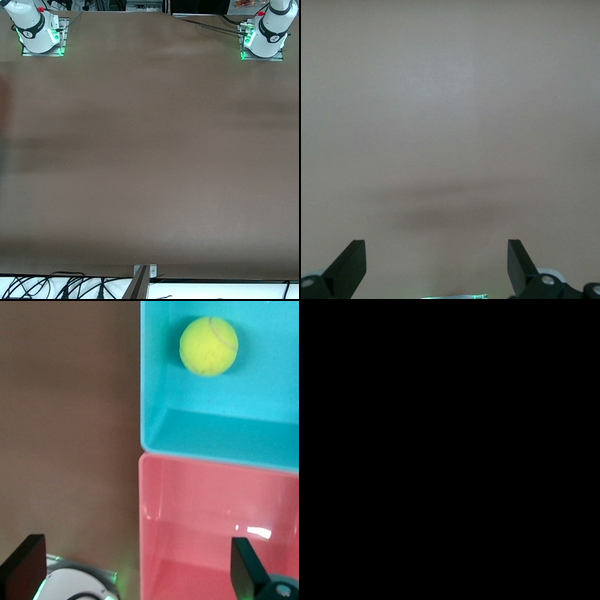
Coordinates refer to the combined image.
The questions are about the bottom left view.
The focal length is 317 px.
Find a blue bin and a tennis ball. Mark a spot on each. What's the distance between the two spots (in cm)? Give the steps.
Blue bin: at (152, 355), depth ≈ 33.4 cm
Tennis ball: at (209, 345), depth ≈ 33.1 cm
Offset in the image plane ≈ 6.0 cm
Depth offset = 33.4 − 33.1 = 0.3 cm
Total distance = √(offset in the image plane² + depth offset²) = √(6.0² + 0.3²) = 6.0 cm
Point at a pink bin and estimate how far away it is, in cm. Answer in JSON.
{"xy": [152, 558], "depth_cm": 54.0}
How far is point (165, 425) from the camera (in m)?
0.40
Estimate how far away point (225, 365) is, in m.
0.34
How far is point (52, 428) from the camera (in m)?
0.49
